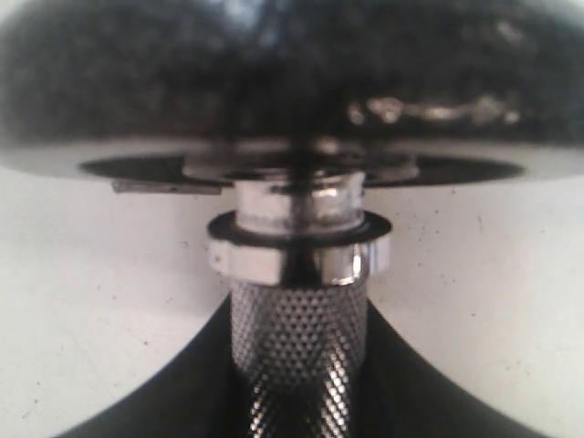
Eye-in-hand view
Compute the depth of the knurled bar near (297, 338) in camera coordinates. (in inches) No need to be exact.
Approx. 3 in
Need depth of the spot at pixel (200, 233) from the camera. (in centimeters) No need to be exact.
Approx. 13 cm
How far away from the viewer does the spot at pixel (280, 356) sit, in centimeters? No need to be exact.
Approx. 7 cm
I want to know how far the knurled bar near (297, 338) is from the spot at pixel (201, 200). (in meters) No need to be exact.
Approx. 0.07 m
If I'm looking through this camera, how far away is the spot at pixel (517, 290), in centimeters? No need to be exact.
Approx. 13 cm
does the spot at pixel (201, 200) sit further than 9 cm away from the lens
Yes
